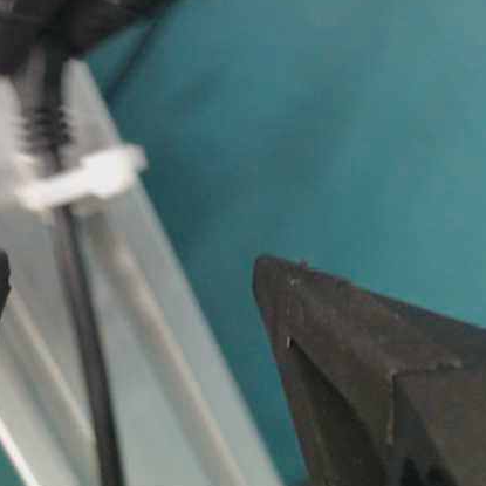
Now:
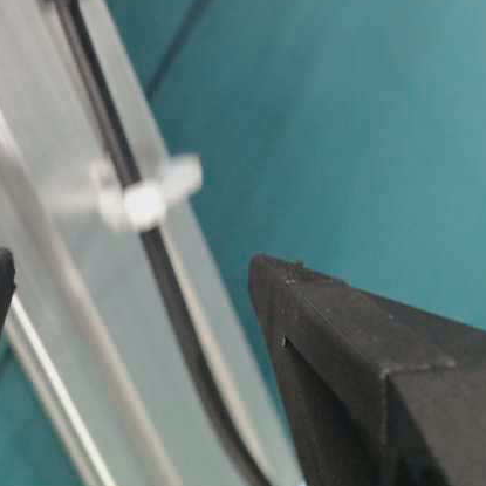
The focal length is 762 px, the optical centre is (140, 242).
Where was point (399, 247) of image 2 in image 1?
[449, 235]
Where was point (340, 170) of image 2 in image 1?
[367, 143]
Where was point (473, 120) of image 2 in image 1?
out of view
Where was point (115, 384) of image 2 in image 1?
[51, 386]
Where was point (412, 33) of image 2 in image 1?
out of view
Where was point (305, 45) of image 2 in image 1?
out of view
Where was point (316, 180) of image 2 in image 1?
[336, 156]
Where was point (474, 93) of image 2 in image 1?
out of view
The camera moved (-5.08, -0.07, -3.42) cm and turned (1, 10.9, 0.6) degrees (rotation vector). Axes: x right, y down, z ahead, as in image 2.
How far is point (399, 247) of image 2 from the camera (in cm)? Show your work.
Match in image 1: (449, 235)
Lens distortion: small
Without the rotation = (449, 235) rotated by (-1, -10.9, -0.6) degrees = (290, 246)
Shift in x = 290 − 399 = -109 px
Pixels from centre = 290 − 140 = 150 px
Depth = (focal length × move right − pixels from centre × move ahead) ÷ shift = (762 × (-5.08) − 150 × (-3.42)) ÷ (-109) = (-3870.96 − (-513)) ÷ (-109) = -3357.96 ÷ (-109) = 30.8 cm
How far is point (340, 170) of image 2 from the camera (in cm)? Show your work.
Match in image 1: (367, 143)
Lens distortion: small
Without the rotation = (367, 143) rotated by (-1, -10.9, -0.6) degrees = (215, 158)
Shift in x = 215 − 340 = -125 px
Pixels from centre = 215 − 140 = 75 px
Depth = (focal length × move right − pixels from centre × move ahead) ÷ shift = (762 × (-5.08) − 75 × (-3.42)) ÷ (-125) = (-3870.96 − (-256.5)) ÷ (-125) = -3614.46 ÷ (-125) = 28.9 cm
